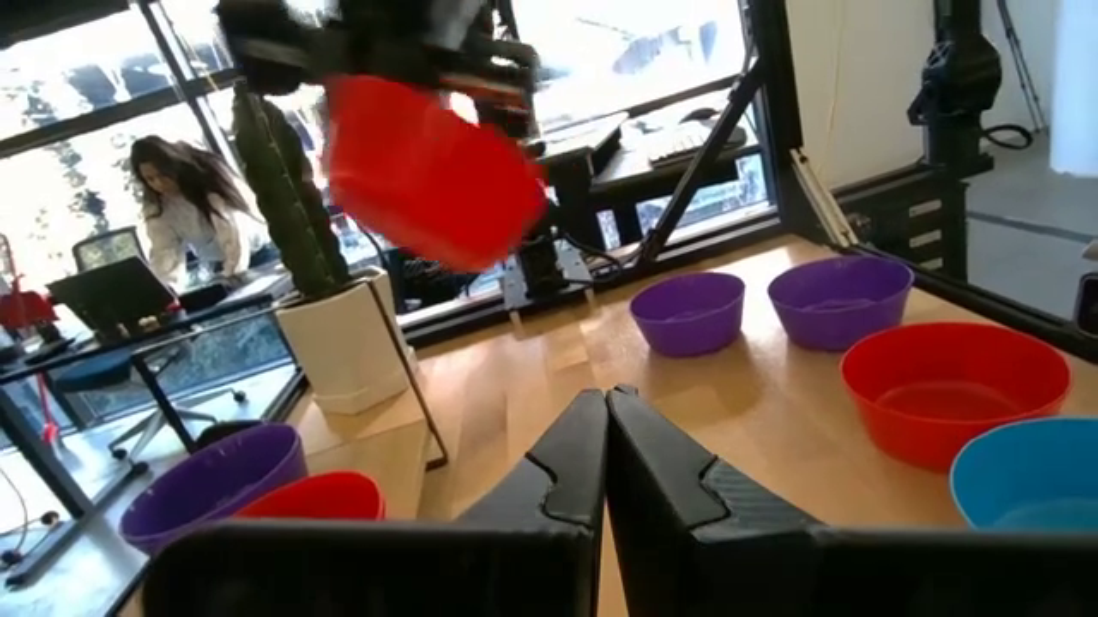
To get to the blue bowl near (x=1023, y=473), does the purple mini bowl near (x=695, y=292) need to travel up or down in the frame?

Down.

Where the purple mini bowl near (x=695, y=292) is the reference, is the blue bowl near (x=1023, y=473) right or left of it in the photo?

Right.

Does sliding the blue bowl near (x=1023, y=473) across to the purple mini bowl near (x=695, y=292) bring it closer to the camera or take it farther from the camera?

Farther.

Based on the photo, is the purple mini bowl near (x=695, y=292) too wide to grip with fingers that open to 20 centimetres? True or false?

False.

